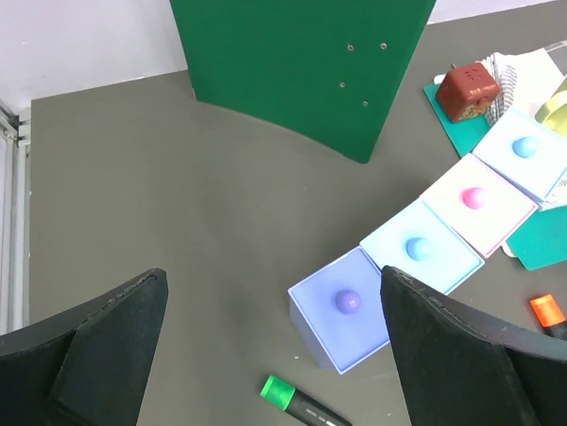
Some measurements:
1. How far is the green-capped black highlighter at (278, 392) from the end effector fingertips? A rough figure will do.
approx. 0.30 metres
